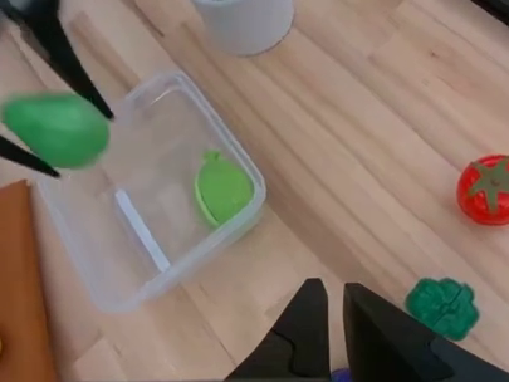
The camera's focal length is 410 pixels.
If the items were numbered upward starting from the bottom of the picture, which of the dark green toy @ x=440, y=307 or the red tomato @ x=497, y=189 gets the smaller number?
the dark green toy
Which of the image's two halves, left or right, should you print if you want the dark green toy in the print?
right
Working up from the photo's lower edge, would the red tomato @ x=497, y=189 be met sooner than the dark green toy?
no
